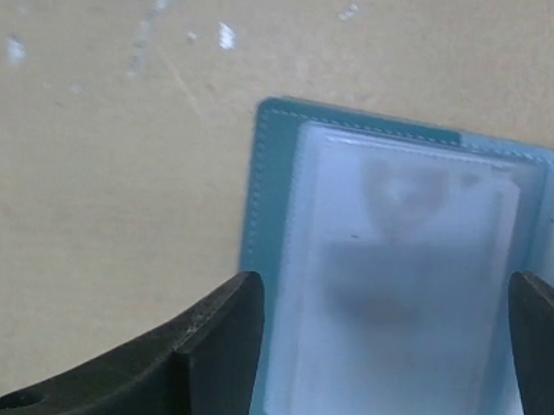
**Point 131,104 or point 510,395: which one is farther away from the camera?**
point 131,104

**Say which is more distant from the camera: point 219,372 or point 275,25.**
point 275,25

**So how far away from us is point 453,119 in this picture? Give it in mm. Just the number.**
169

**What's the distance to point 88,141 from the camera position? Give it in mm. Just the number.**
211

**How far back from the lens is point 253,29? Give it in mm. Just the number.**
184

**How far is point 510,395 to point 131,104? Give it in mm. Just the number.**
143

**So how far is point 275,25 from point 219,372? Give it in mm. Just the number.**
106

